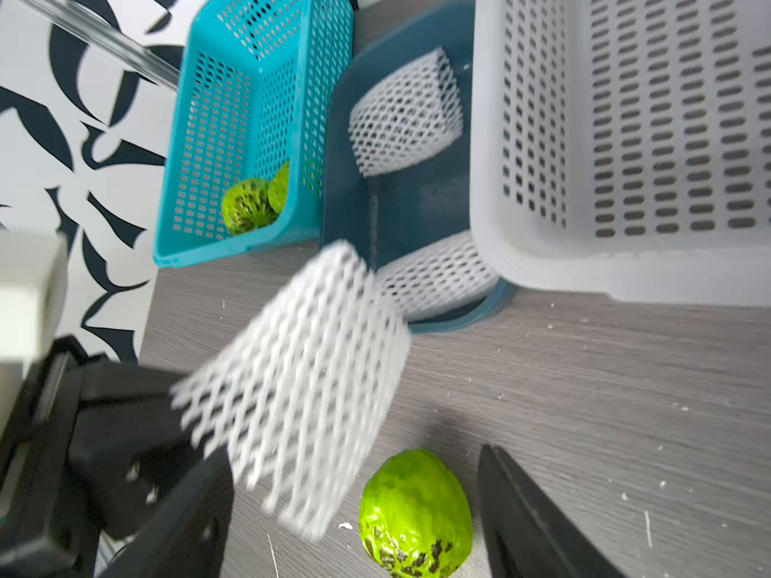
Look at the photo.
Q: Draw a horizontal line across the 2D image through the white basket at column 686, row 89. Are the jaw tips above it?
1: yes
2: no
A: 2
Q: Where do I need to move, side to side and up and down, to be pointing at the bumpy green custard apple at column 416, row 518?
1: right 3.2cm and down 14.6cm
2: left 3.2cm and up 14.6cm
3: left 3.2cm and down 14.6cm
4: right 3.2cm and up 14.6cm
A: 1
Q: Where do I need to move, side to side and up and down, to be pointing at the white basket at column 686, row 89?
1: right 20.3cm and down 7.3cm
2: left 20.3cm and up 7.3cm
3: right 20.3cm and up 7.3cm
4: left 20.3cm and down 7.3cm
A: 3
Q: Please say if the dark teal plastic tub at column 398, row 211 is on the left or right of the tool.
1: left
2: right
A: 2
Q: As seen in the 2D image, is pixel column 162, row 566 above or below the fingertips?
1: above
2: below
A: 2
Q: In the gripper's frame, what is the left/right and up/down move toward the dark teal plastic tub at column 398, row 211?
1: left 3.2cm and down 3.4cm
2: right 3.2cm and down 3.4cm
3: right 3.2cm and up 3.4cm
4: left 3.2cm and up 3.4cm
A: 2
